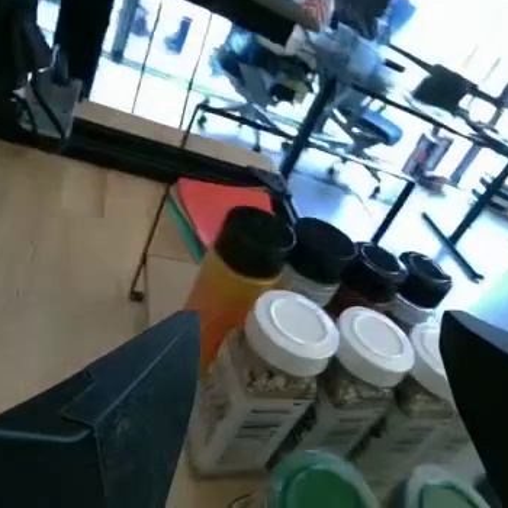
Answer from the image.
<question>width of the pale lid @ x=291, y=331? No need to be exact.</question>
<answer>4 cm</answer>
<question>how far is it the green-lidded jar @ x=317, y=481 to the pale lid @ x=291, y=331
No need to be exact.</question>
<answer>7 cm</answer>
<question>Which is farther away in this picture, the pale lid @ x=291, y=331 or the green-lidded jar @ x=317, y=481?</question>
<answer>the pale lid</answer>
